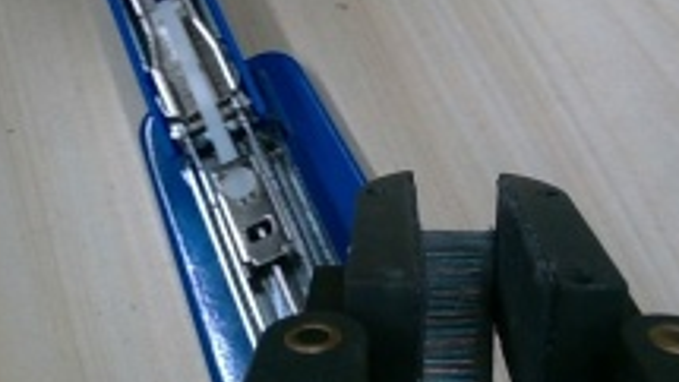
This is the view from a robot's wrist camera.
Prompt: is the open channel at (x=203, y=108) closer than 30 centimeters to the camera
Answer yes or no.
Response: Yes.

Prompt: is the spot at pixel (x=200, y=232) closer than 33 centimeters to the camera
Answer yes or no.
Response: Yes.

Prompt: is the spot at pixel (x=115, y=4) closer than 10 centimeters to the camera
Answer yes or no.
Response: No.

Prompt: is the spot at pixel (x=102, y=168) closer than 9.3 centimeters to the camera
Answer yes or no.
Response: No.

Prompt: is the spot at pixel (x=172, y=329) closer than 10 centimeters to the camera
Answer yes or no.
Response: No.

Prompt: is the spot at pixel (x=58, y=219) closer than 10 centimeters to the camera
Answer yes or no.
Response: No.

